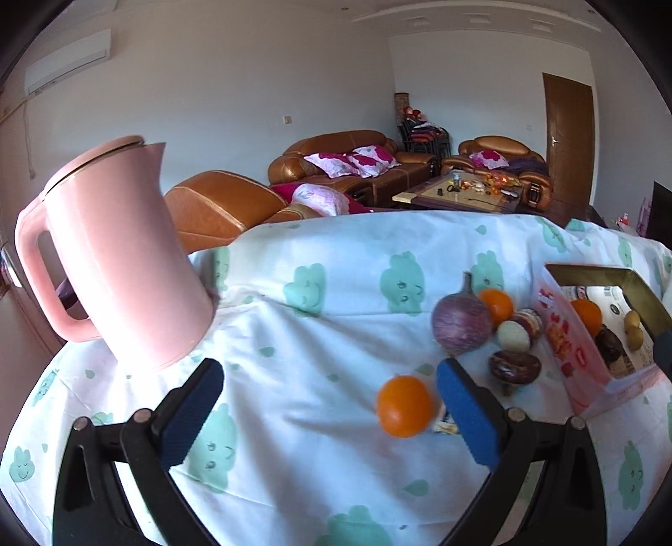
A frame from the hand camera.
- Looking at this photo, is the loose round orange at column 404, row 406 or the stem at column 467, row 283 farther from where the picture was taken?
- The stem
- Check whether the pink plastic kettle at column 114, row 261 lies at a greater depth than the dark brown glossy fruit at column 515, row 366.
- Yes
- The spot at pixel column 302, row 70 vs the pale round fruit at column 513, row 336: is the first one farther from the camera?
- Yes
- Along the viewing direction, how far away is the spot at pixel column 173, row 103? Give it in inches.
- 56.5 in
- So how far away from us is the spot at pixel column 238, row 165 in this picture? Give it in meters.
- 2.141 m
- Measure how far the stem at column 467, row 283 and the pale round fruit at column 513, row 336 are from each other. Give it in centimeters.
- 6.1 cm
